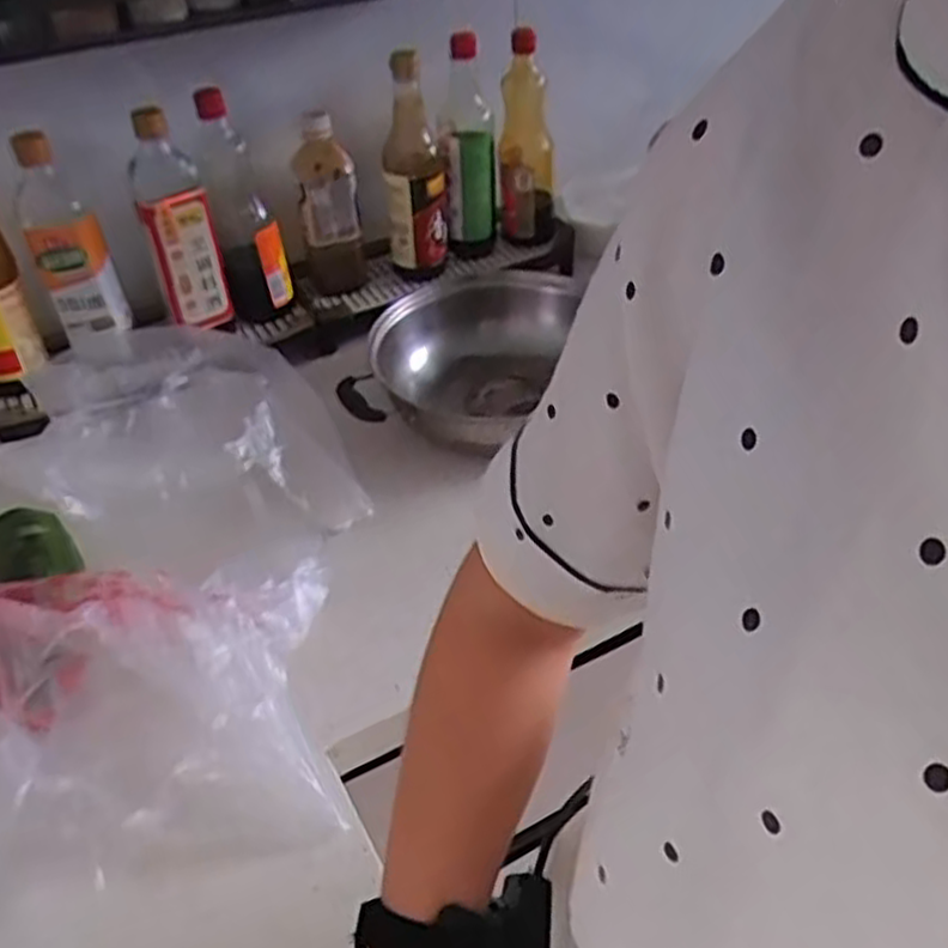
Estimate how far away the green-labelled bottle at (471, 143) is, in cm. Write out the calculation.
Edges: (459, 30), (474, 257)
True size ≈ 24.6 cm
Apparent size = √((474 − 459)² + (257 − 30)²) = 227 px
Focal length ≈ 880 px
Depth = focal length × true size / apparent size = 880 × 24.6 / 227 = 95.4 cm
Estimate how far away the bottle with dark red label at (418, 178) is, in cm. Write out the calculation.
Edges: (401, 48), (425, 279)
True size ≈ 24.3 cm
Apparent size = √((425 − 401)² + (279 − 48)²) = 232 px
Depth = focal length × true size / apparent size = 880 × 24.3 / 232 = 92.2 cm
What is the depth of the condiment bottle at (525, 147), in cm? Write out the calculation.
Edges: (527, 25), (525, 245)
True size ≈ 24.6 cm
Apparent size = √((527 − 525)² + (245 − 25)²) = 220 px
Depth = focal length × true size / apparent size = 880 × 24.6 / 220 = 98.4 cm
